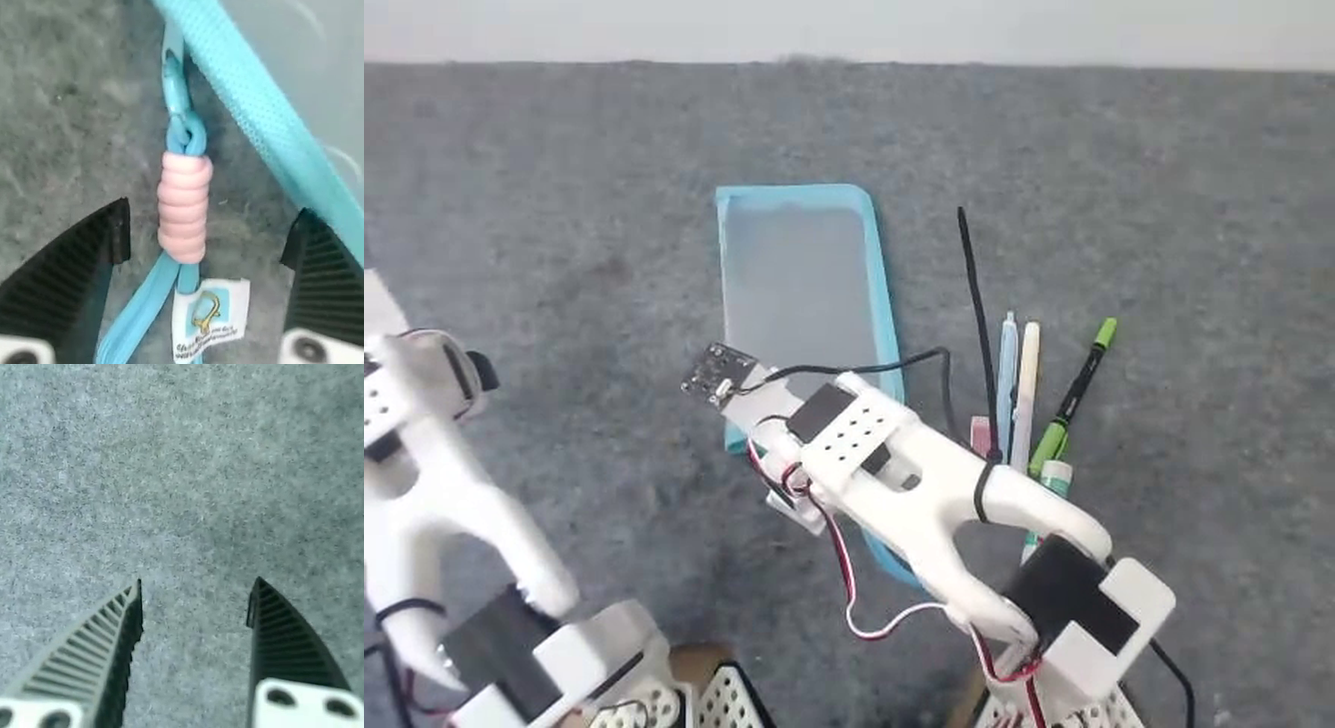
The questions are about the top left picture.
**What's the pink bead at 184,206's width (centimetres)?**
1.5 centimetres

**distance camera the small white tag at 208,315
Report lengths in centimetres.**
14.9 centimetres

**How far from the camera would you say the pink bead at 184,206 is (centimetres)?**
12.1 centimetres

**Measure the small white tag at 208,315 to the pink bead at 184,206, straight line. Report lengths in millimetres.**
53 millimetres

